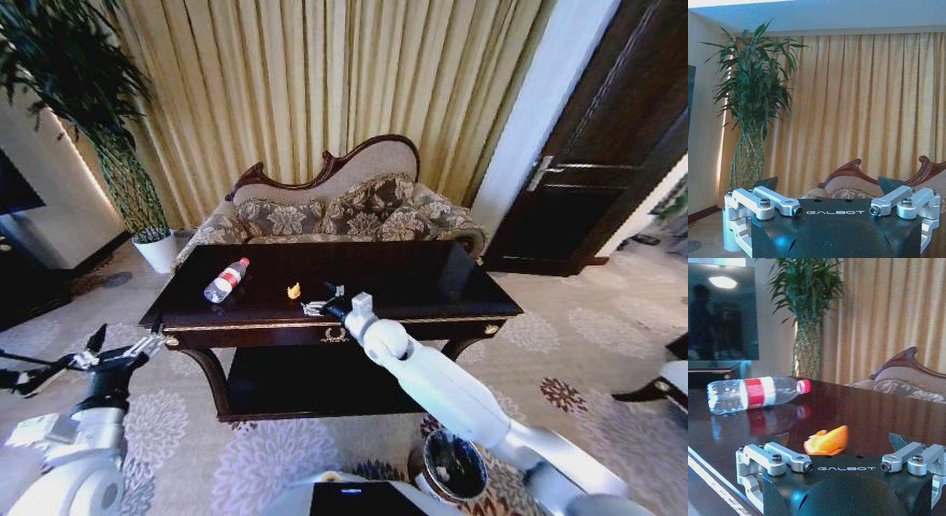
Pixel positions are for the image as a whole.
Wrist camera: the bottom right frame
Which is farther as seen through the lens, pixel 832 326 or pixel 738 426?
pixel 832 326

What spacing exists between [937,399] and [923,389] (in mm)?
127

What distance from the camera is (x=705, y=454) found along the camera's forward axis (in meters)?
0.275

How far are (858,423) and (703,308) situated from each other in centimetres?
232.4

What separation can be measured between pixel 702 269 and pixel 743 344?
78.1 cm

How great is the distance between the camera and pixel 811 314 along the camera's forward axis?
202.5cm

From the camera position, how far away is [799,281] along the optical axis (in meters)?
1.889

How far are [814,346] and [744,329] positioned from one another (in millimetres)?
789

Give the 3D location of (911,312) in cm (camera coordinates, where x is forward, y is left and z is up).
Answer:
(203.4, -93.7, 74.1)

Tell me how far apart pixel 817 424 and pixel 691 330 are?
2286 millimetres

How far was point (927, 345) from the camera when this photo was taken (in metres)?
1.983

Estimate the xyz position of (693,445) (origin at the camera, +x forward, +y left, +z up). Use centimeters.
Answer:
(29.9, 17.0, -8.2)

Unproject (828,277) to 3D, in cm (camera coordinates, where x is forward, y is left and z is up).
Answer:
(185.6, -9.9, 97.3)

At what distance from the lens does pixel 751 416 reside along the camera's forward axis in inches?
15.89

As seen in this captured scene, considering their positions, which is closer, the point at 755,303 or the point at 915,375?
the point at 915,375

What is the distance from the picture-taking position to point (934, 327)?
1920 millimetres

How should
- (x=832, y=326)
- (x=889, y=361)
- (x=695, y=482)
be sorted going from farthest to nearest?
(x=832, y=326)
(x=889, y=361)
(x=695, y=482)

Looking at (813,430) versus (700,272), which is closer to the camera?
(813,430)

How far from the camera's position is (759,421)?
37.9cm

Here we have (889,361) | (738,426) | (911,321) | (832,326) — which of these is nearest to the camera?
(738,426)

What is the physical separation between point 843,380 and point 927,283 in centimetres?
135.8

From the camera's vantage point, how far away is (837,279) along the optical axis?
1.938 meters

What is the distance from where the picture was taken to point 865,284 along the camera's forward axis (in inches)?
90.58
